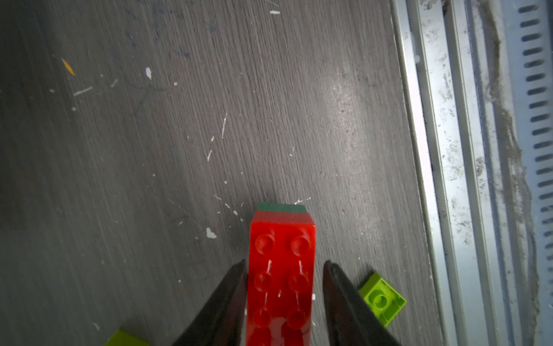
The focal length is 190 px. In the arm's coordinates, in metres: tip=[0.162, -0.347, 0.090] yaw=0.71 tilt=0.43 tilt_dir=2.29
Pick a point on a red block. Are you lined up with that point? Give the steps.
Red block: pixel (283, 234)
Going straight down, the gripper lands at: (281, 276)
Error right in the image ≈ 0.000 m
Error up in the image ≈ 0.022 m
Image right, in the arm's axes = (cos(yaw), sin(yaw)) = (cos(0.71), sin(0.71)) = (0.758, 0.652)
Image up, in the arm's axes = (-sin(yaw), cos(yaw)) = (-0.652, 0.758)
Move = error right · image right + error up · image up = 0.000 · (0.758, 0.652) + 0.022 · (-0.652, 0.758) = (-0.014, 0.017) m
Goal = tip + move = (0.162, -0.347) + (-0.014, 0.017) = (0.148, -0.330) m
Length of the move = √((-0.014)² + 0.017²) = 0.022 m
Lined up (within 0.02 m)? 0.022 ≥ 0.02, so no
